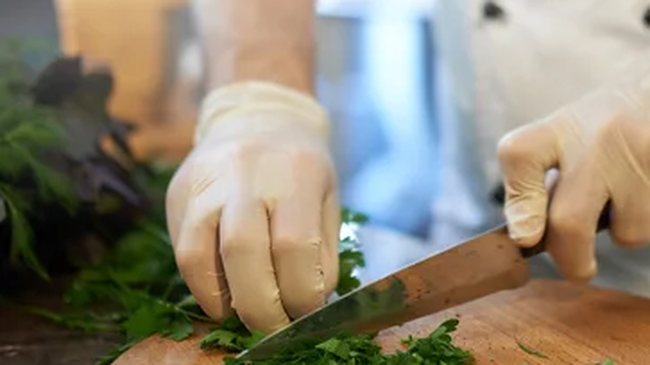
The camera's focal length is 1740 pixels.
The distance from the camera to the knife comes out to 920 mm.
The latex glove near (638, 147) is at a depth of 965 mm.
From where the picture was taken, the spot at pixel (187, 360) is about 889 mm away.
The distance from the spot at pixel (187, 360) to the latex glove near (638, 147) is 274 mm.
